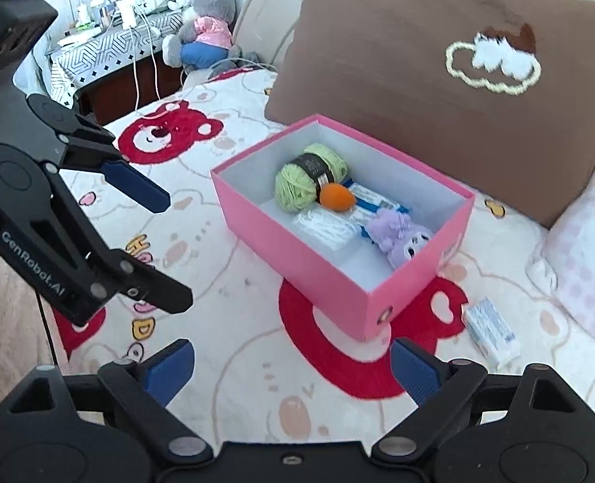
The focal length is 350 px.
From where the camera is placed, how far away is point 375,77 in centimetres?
54.9

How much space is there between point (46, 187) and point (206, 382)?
30.0 centimetres

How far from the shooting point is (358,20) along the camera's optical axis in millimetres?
549

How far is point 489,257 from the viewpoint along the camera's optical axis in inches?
17.76

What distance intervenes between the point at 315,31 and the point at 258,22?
0.48 metres

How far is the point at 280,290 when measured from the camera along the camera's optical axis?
453 mm

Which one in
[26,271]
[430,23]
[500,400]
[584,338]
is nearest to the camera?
[500,400]

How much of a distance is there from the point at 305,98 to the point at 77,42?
3.311ft

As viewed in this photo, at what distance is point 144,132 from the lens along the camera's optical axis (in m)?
0.73

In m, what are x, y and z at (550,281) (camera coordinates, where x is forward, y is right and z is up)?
(0.390, 0.343, -0.048)

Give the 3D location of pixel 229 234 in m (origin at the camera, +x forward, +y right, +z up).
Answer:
(0.526, -0.101, 0.011)

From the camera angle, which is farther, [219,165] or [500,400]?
[219,165]

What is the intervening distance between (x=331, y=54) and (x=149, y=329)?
0.55 metres

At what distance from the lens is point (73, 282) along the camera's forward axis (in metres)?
0.11

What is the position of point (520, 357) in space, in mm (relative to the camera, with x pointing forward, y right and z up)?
(353, 272, -136)

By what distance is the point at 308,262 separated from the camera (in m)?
0.38

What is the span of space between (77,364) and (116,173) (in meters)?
0.30

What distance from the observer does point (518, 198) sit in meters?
0.48

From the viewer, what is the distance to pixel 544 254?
419mm

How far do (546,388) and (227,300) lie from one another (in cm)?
40.8

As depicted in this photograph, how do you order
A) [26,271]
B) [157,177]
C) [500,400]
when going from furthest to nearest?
[157,177], [26,271], [500,400]

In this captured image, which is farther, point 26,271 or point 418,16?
point 418,16

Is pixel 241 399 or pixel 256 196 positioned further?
pixel 256 196
